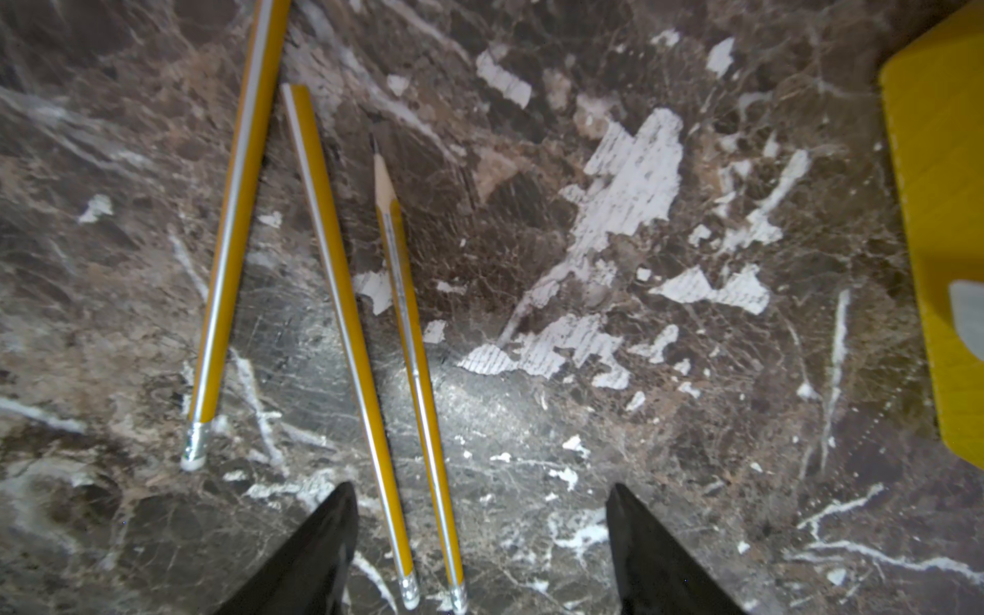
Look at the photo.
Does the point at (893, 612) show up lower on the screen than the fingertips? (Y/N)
Y
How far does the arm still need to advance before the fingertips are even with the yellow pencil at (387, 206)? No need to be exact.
Around 5 cm
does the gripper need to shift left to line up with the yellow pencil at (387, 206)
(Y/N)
Y
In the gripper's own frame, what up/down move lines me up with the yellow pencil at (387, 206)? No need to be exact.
Up 7 cm
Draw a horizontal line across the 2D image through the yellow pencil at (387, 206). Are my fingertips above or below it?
Below
